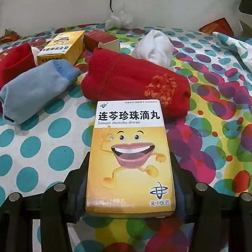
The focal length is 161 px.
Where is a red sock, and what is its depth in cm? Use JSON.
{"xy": [135, 84], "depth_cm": 13.4}
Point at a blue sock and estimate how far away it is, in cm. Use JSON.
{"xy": [36, 90], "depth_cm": 13.8}
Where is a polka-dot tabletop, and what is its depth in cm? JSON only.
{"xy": [31, 152], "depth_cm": 13.0}
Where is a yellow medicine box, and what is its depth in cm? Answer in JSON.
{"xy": [130, 160], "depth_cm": 9.5}
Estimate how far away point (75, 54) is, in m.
0.22
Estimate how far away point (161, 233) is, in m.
0.09
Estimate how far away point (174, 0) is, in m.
0.28
